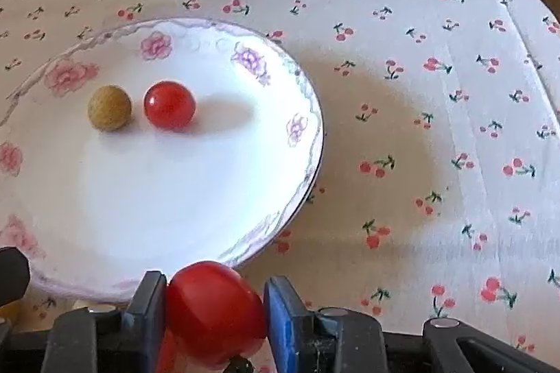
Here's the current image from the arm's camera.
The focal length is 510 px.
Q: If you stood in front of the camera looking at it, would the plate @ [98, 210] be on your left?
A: no
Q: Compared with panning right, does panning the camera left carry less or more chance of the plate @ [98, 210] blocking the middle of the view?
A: more
